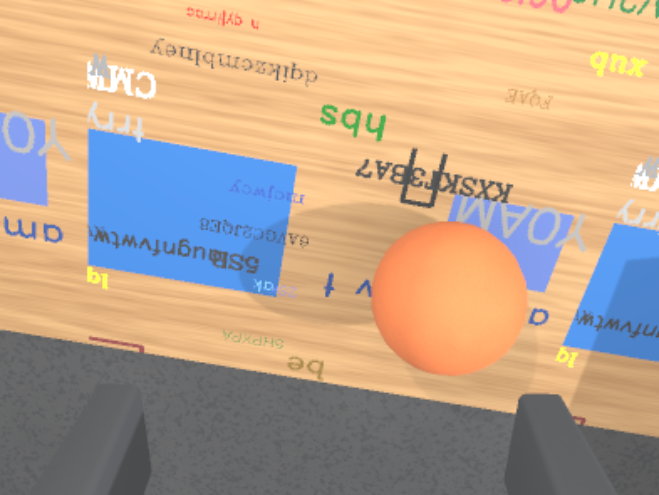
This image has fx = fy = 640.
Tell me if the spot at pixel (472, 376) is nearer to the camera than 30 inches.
yes

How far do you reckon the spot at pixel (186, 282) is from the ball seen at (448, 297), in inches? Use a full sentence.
The actual distance between the spot at pixel (186, 282) and the ball seen at (448, 297) is close to 4.7 inches.

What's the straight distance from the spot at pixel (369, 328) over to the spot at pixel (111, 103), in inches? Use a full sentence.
A string stretched from the spot at pixel (369, 328) to the spot at pixel (111, 103) would measure 5.5 inches.

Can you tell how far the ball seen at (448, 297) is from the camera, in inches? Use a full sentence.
The estimated depth of the ball seen at (448, 297) from the camera is 8.3 inches.

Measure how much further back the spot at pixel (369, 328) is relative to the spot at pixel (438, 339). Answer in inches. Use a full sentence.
The front-to-back separation from the spot at pixel (438, 339) back to the spot at pixel (369, 328) is 2.7 inches.

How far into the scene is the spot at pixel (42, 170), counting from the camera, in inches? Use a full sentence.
The camera is separated from the spot at pixel (42, 170) by 9.9 inches.

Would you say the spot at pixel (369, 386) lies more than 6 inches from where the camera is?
yes

